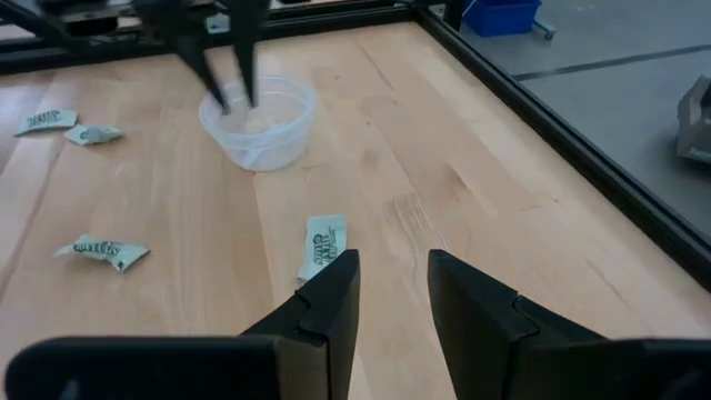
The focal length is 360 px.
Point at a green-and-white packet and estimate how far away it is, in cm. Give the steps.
Pixel: (119, 253)
Opposite edges: (65, 246), (136, 259)
Apparent span = sqrt((136 - 65)^2 + (259 - 246)^2) = 72 px
Physical span ≈ 5.3 cm
Distance from the camera = focal length * physical span / apparent span = 360 * 5.3 / 72 = 26.5 cm
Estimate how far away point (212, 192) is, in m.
0.328
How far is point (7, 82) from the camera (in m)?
0.465
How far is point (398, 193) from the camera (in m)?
0.326
